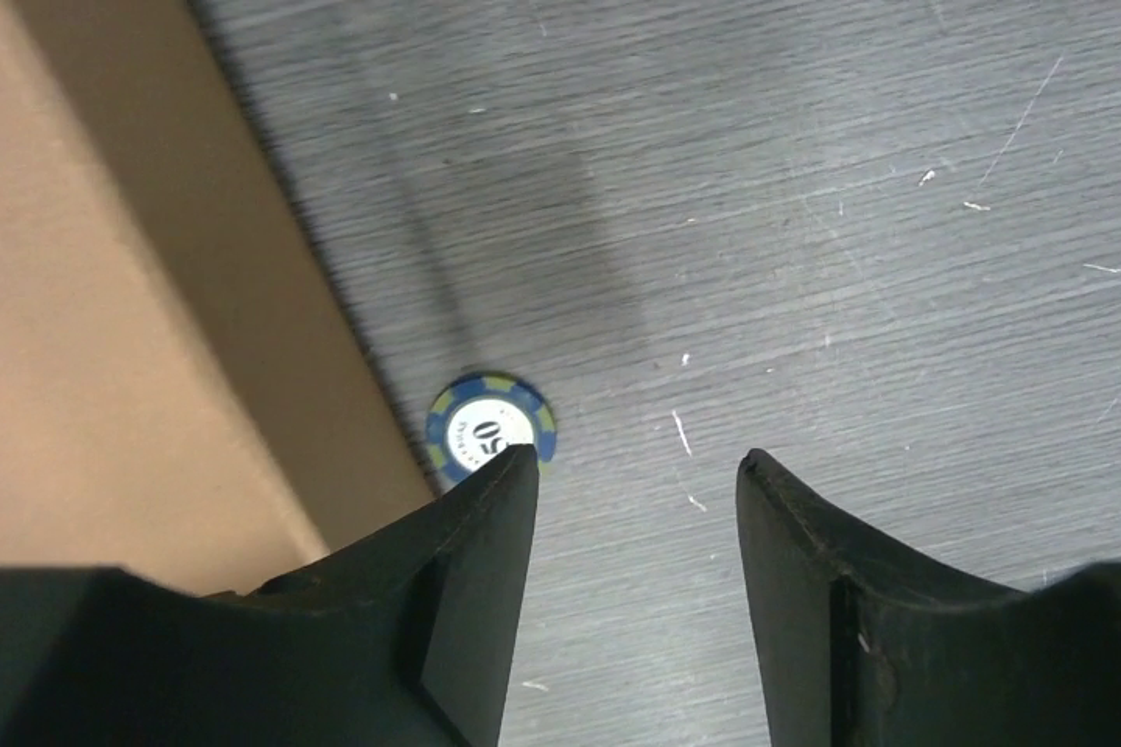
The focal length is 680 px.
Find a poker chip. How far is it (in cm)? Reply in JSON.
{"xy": [491, 413], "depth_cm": 20.7}
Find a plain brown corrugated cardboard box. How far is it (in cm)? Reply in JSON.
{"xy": [201, 455], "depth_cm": 20.5}
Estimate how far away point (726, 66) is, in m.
0.178
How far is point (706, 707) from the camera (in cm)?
25.8
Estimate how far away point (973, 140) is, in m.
0.189
